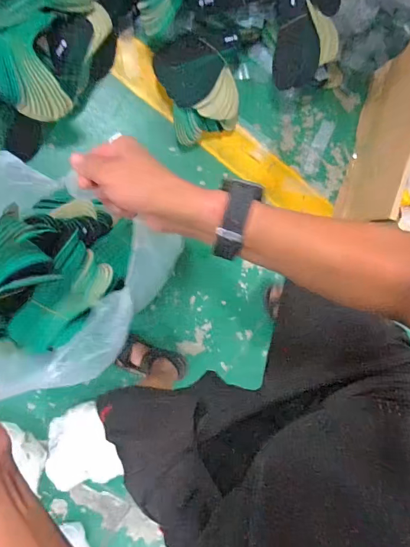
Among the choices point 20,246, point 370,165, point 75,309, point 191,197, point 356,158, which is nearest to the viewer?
point 191,197

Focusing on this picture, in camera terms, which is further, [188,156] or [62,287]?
[188,156]

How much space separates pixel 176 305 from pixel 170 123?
0.540 m

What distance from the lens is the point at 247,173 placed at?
1134 millimetres

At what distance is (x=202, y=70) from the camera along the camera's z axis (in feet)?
3.248

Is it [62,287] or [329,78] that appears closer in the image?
[62,287]

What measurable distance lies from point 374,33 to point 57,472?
1580 millimetres

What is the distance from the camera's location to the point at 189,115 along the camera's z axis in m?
1.032

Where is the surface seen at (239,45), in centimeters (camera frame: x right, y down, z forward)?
(9.5, -62.5, 101.2)

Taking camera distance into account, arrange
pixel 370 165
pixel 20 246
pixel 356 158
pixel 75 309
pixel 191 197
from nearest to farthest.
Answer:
pixel 191 197
pixel 20 246
pixel 75 309
pixel 370 165
pixel 356 158

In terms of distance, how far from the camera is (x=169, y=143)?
3.609 ft

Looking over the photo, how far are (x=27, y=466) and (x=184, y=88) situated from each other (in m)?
1.142

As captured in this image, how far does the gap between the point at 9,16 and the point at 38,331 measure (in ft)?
2.379

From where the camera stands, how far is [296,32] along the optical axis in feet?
3.258

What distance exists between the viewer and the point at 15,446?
104.6cm

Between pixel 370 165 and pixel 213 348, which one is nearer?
pixel 370 165

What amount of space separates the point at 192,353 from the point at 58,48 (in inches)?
35.58

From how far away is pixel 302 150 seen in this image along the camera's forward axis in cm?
115.4

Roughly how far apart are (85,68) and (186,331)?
797mm

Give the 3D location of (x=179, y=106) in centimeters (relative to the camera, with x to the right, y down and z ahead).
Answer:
(-7.0, -46.6, 103.2)

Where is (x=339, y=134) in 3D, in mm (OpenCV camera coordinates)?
(422, -434, 1158)

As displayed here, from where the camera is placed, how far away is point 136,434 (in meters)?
0.589

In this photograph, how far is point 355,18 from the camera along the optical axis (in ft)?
3.562
